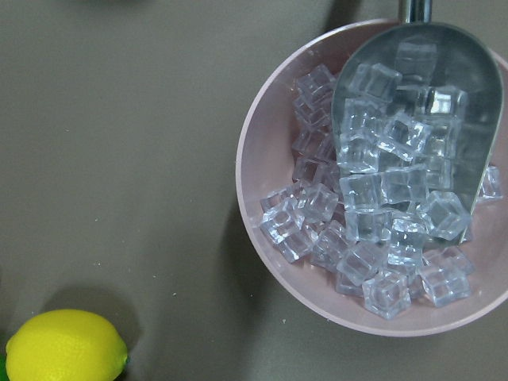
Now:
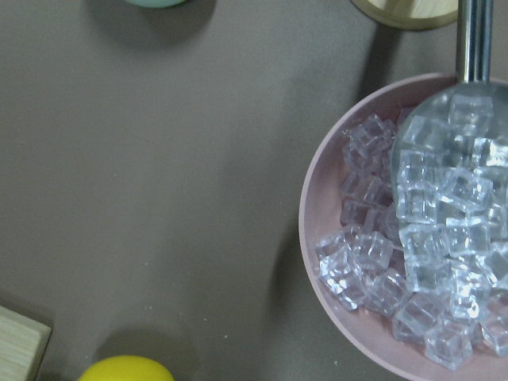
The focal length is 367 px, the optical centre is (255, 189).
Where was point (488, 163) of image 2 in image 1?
[431, 112]
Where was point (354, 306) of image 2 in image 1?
[296, 258]
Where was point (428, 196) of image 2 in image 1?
[370, 146]
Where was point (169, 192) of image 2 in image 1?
[122, 147]
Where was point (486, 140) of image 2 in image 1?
[431, 89]
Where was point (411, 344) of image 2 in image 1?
[353, 297]
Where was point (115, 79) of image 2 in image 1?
[70, 31]
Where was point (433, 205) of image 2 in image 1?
[375, 154]
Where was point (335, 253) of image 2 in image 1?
[278, 204]
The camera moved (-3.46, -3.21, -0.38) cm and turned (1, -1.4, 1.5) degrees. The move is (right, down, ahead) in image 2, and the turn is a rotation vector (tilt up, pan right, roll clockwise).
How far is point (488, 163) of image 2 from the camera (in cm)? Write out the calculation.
Same point in image 1: (431, 112)
Lens distortion: small
Corrected for the turn = (431, 112) rotated by (-1, 1.4, -1.5) degrees = (439, 113)
Parallax in y = 113 - 163 = -50 px
Pixels from centre = 113 - 189 = -76 px
Depth = (focal length · move down - pixels from centre · move ahead) / parallax = (367 · (-3.21) - (-76) · (-0.38)) / (-50) = (-1178.07 - 28.88) / (-50) = -1206.95 / (-50) = 24.1 cm
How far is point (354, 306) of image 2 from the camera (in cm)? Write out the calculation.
Same point in image 1: (296, 258)
Lens distortion: small
Corrected for the turn = (296, 258) rotated by (-1, 1.4, -1.5) degrees = (307, 264)
Parallax in x = 307 - 354 = -47 px
Pixels from centre = 307 - 255 = 52 px
Depth = (focal length · move right - pixels from centre · move ahead) / parallax = (367 · (-3.46) - 52 · (-0.38)) / (-47) = (-1269.82 - (-19.76)) / (-47) = -1250.06 / (-47) = 26.6 cm
